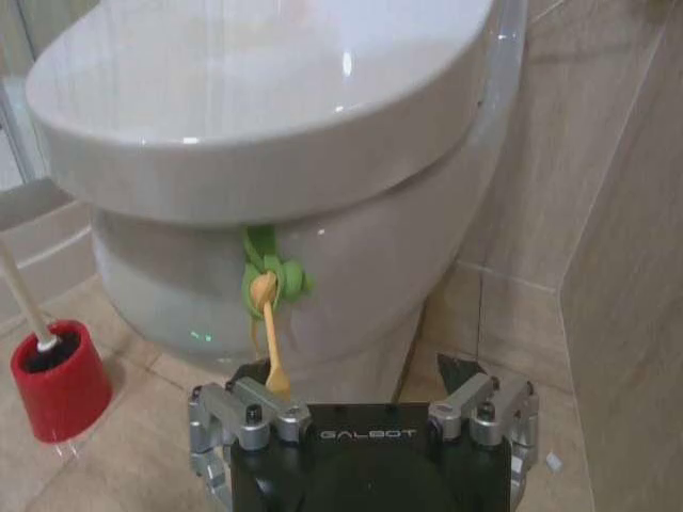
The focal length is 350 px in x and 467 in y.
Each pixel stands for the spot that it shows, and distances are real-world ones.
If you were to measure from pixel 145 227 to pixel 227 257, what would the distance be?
0.051 metres

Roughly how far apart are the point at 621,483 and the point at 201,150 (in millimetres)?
602

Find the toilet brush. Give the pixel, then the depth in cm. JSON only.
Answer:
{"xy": [25, 299], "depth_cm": 51.1}

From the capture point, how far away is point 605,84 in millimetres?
674

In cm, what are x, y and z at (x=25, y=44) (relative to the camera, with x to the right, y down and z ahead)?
(-62.7, -32.1, 67.4)

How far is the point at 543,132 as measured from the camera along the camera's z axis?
2.433 ft

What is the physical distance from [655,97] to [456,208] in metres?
0.547

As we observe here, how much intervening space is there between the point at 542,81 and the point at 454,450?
0.772 meters

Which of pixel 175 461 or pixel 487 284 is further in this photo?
pixel 487 284

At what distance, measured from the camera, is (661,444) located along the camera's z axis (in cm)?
42.1

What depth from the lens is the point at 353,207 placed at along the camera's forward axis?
22.3 centimetres

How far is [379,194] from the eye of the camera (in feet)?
0.767

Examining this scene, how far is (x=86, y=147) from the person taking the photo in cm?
19.0

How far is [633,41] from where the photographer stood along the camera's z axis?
640mm

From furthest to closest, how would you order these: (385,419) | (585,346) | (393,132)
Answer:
(585,346) → (393,132) → (385,419)

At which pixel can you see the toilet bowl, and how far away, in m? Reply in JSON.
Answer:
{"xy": [352, 267], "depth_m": 0.241}

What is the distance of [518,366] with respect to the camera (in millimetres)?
696

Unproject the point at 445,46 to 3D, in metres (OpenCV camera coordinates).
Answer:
(0.072, -0.118, 0.252)
